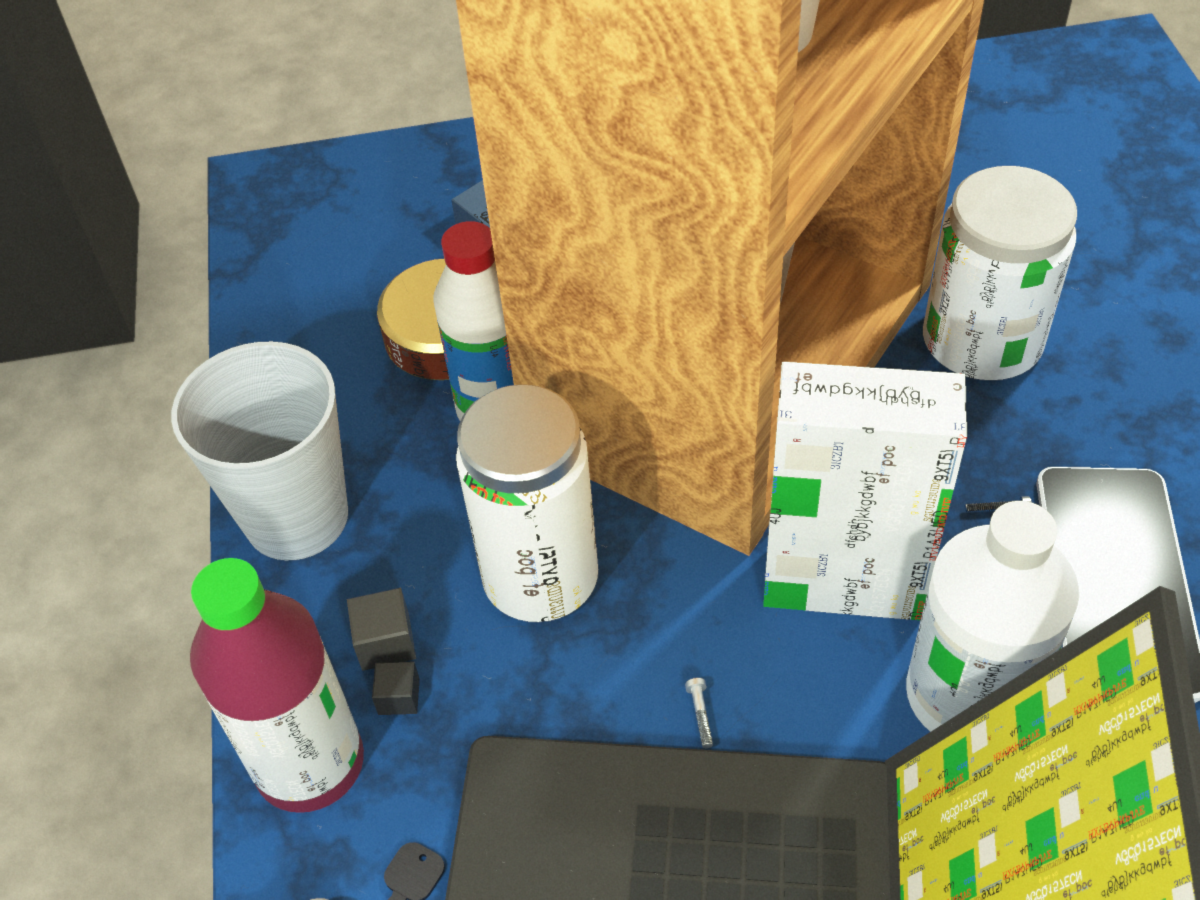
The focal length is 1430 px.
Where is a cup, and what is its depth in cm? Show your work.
Location: (261, 424)
Edge pixels: (217, 354), (342, 530)
Span in the image = sqrt((342 - 217)^2 + (530 - 354)^2) = 216 px
Real span ≈ 12.8 cm
Depth = focal length * real span / span in the image = 1430 * 12.8 / 216 = 84.7 cm
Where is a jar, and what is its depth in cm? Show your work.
Location: (999, 272)
Edge pixels: (979, 378), (1022, 167)
Span in the image = sqrt((1022 - 979)^2 + (378 - 167)^2) = 215 px
Real span ≈ 13.3 cm
Depth = focal length * real span / span in the image = 1430 * 13.3 / 215 = 88.5 cm
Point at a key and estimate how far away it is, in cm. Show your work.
Location: (413, 872)
Edge pixels: (390, 862), (432, 889)
Span in the image = sqrt((432 - 390)^2 + (889 - 862)^2) = 50 px
Real span ≈ 2.6 cm
Depth = focal length * real span / span in the image = 1430 * 2.6 / 50 = 74.4 cm
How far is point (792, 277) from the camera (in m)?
0.959
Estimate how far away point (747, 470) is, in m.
0.782
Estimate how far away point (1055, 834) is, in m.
0.606
